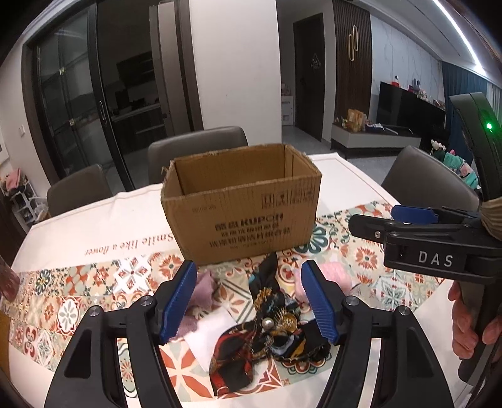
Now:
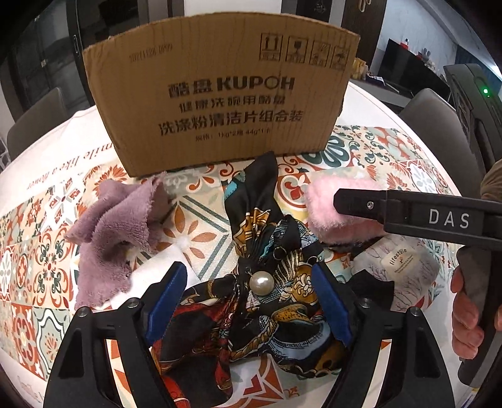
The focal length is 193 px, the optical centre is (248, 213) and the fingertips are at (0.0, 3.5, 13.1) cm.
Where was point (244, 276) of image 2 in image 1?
[259, 320]
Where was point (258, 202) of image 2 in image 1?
[266, 283]
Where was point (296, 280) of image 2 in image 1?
[284, 321]
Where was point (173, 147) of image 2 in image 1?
[217, 252]
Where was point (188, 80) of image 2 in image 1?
[225, 222]
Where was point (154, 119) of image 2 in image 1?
[207, 239]
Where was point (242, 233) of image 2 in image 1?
[258, 300]
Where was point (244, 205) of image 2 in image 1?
[258, 285]
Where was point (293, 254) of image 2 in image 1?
[282, 308]
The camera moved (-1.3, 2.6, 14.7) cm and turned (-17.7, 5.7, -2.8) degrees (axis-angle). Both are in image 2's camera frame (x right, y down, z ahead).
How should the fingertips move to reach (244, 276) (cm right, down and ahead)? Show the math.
Match in image 1: (259, 320)
Lens distortion: too large to triangulate
Depth ~ 12.5 cm
Right of the camera = (x - centre x) * depth / focal length = (244 - 248) * 12.5 / 193 = -0.3 cm
Down from the camera = (y - centre y) * depth / focal length = (276 - 213) * 12.5 / 193 = 4.1 cm
Offset = (right, down, depth) - fingertips = (-0.3, 4.1, 12.5) - (0.0, 3.5, 13.1) = (-0.3, 0.6, -0.6) cm
Between the fingers? yes
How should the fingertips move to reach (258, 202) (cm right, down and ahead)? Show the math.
Match in image 1: (266, 283)
Lens distortion: too large to triangulate
Depth ~ 14.8 cm
Right of the camera = (x - centre x) * depth / focal length = (258 - 248) * 14.8 / 193 = 0.8 cm
Down from the camera = (y - centre y) * depth / focal length = (202 - 213) * 14.8 / 193 = -0.8 cm
Offset = (right, down, depth) - fingertips = (0.8, -0.8, 14.8) - (0.0, 3.5, 13.1) = (0.8, -4.3, 1.7) cm
Between the fingers? no
